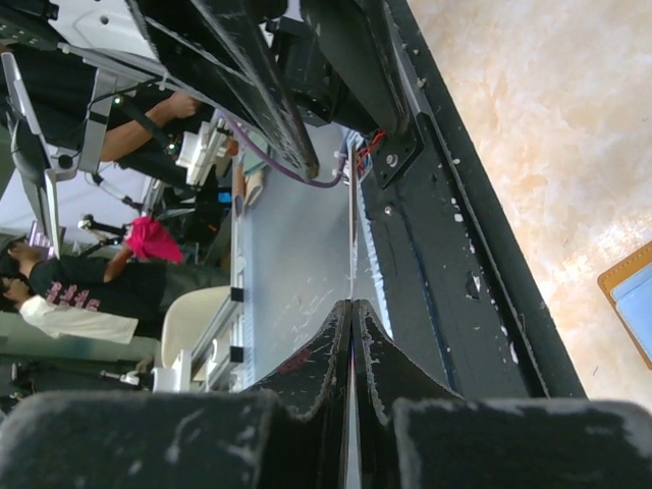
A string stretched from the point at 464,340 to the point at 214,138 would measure 119 centimetres.
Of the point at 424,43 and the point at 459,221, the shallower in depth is the point at 459,221.
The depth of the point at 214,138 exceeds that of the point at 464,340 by 104 centimetres.
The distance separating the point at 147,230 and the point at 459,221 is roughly 274 centimetres.
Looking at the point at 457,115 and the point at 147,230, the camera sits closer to the point at 457,115.
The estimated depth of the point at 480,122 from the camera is 37 centimetres.
